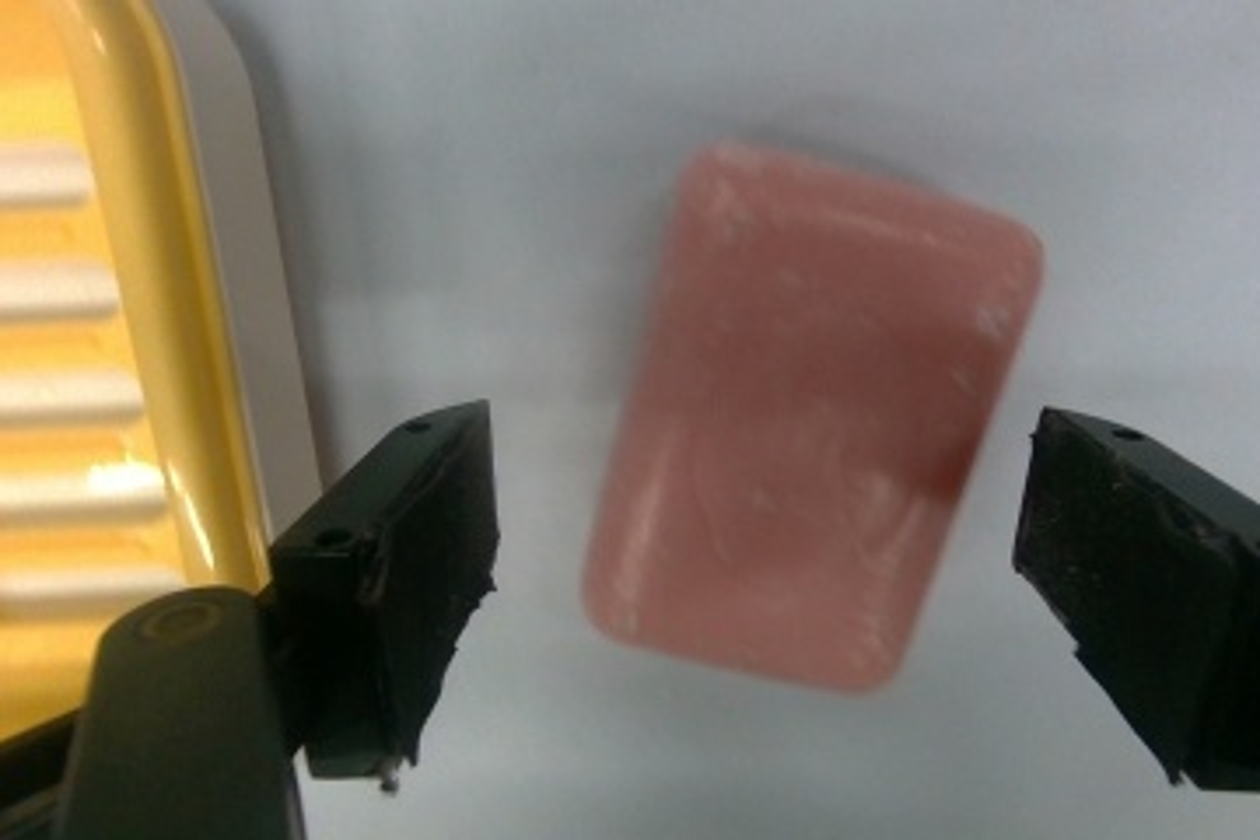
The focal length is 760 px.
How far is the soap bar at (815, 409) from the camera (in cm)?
11.2
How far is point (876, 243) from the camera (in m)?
0.100
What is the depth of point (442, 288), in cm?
13.0
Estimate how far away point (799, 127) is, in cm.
12.5
